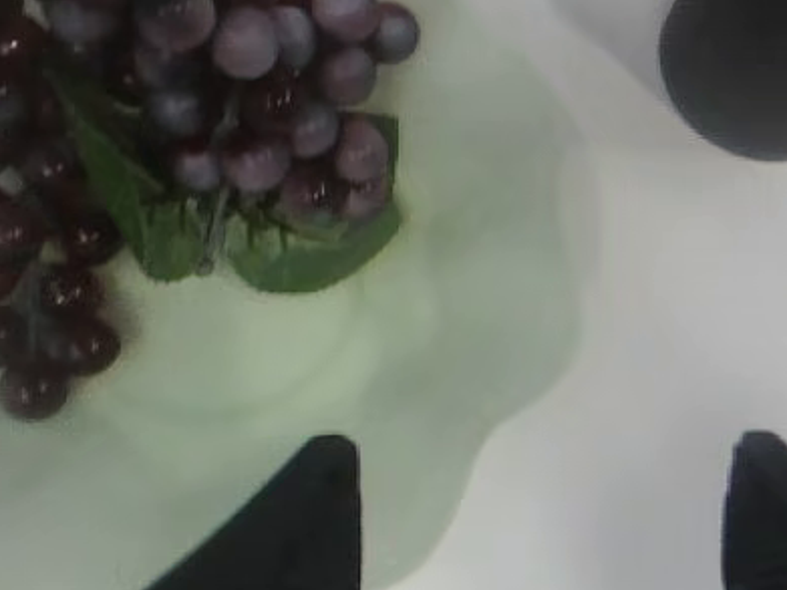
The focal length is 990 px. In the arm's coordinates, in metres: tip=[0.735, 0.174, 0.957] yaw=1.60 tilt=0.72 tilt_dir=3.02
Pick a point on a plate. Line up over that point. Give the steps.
Plate: at (49, 520)
Going straight down, the gripper lands at: (450, 559)
Offset right in the image ~ -0.117 m
Offset up in the image ~ 0.010 m
Image right, in the arm's axes = (cos(yaw), sin(yaw)) = (cos(1.60), sin(1.60)) = (-0.029, 1.000)
Image up, in the arm's axes = (-sin(yaw), cos(yaw)) = (-1.000, -0.029)
Move = offset right * image right + offset up * image up = -0.117 * (-0.029, 1.000) + 0.010 * (-1.000, -0.029) = (-0.007, -0.117) m
Target = tip + move = (0.735, 0.174) + (-0.007, -0.117) = (0.728, 0.057) m
Distance to move = sqrt((-0.007)**2 + (-0.117)**2) = 0.117 m
Lined up before the move (within 0.02 m)? 0.117 >= 0.02, so no
